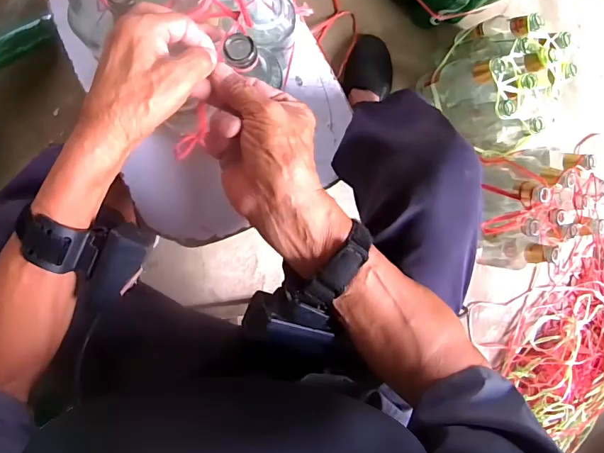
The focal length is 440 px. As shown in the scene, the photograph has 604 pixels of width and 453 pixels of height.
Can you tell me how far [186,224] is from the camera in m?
0.572

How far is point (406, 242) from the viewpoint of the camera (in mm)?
386

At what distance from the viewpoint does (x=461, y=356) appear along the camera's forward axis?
13.00 inches

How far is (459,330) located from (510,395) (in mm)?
77

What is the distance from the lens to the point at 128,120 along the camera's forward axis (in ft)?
0.835

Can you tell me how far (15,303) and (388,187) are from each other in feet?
1.107

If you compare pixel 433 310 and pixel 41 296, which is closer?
pixel 41 296

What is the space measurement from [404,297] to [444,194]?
0.100 metres

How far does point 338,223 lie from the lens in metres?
0.313

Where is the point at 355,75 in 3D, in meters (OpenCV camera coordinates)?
(0.108, -0.271, 0.773)

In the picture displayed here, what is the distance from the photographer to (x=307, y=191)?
301mm

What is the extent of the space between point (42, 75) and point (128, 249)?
2.096ft

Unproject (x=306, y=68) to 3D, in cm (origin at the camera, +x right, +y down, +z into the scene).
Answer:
(1.2, -21.7, 58.1)

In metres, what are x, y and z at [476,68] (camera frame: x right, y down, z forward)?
(0.299, -0.238, 0.646)

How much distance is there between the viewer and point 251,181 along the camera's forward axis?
0.307 m

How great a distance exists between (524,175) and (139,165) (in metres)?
0.638

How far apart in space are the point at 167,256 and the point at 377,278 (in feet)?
1.817

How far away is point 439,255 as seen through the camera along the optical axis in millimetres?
387

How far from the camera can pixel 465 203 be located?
1.232 ft
